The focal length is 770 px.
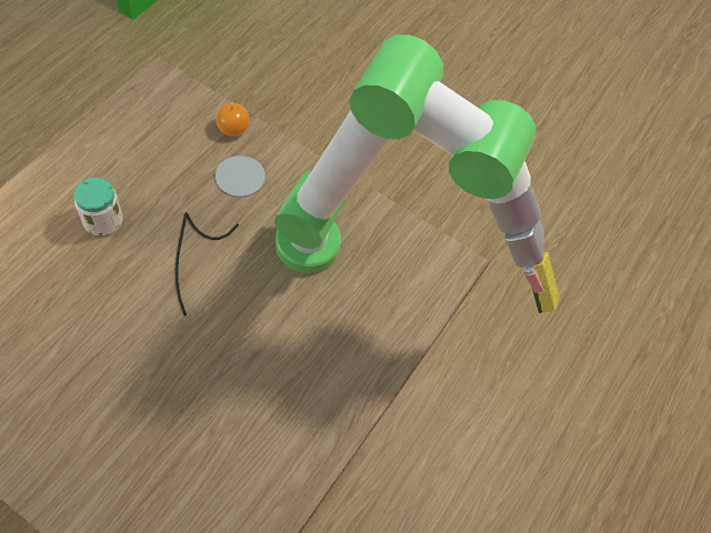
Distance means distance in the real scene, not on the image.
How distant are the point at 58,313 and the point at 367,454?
3.216 ft

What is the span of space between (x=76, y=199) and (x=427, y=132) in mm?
717

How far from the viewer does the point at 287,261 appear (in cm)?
149.2

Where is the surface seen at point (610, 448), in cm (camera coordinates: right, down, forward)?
(71.4, 50.9, 215.7)

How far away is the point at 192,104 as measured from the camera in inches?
66.42

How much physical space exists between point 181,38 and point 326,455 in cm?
192.1

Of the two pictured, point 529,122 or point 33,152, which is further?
point 33,152

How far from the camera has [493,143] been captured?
107.3 centimetres

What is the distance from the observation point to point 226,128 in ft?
5.29

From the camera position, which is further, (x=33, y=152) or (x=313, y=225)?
(x=33, y=152)

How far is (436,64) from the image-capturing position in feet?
3.47

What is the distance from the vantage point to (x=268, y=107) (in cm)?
263.8

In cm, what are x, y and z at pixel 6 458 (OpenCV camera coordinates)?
(-58.8, 32.2, 127.8)

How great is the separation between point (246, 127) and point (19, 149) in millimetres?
1188

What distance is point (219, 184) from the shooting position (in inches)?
62.42

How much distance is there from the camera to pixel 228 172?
1603mm
